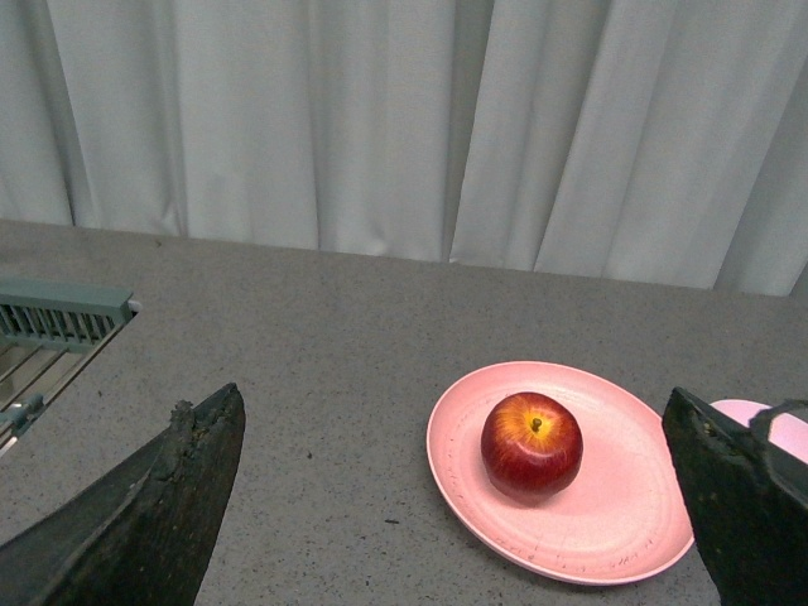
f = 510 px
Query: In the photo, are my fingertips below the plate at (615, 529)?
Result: No.
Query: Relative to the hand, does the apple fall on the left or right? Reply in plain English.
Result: Should be right.
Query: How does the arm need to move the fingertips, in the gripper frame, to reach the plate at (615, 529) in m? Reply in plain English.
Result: The move is 0.157 meters to the right, 0.278 meters down and 0.175 meters forward.
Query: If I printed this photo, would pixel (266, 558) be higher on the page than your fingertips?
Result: No.
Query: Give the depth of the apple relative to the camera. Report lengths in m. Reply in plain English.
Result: It's 0.379 meters away.
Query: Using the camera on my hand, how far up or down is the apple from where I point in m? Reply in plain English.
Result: You need 0.208 meters down.
